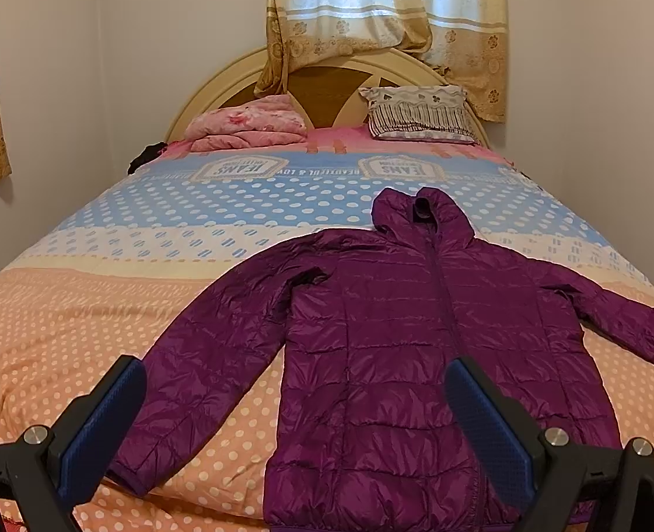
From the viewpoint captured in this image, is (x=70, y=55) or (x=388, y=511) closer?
(x=388, y=511)

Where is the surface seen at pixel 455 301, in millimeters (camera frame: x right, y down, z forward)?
(204, 57, 541)

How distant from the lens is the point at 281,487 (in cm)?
27.7

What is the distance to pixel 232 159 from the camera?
136.0cm

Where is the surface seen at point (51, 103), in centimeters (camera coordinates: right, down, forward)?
(-154.1, -92.1, 142.7)

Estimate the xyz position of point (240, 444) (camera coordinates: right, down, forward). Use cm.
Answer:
(-8.8, 19.1, 34.2)

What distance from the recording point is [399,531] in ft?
0.828

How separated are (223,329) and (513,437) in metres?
0.456

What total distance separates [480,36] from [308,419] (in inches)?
85.77

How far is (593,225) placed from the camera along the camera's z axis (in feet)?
5.606

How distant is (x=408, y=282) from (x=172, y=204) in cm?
70.9

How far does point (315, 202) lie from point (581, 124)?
6.373 feet

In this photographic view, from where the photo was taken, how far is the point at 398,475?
11.86 inches

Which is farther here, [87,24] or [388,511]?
[87,24]

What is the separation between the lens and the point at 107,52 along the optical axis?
1.753 meters

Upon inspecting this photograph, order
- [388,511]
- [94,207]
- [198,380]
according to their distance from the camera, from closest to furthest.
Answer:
[388,511] < [198,380] < [94,207]

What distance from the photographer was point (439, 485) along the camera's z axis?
285 mm

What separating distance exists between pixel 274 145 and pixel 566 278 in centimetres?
134.2

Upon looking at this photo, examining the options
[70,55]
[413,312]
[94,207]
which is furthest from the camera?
[70,55]

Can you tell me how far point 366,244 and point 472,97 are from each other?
1.675m

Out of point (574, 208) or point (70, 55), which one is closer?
point (70, 55)

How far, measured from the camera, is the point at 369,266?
2.079 ft

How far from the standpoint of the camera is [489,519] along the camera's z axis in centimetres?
24.8
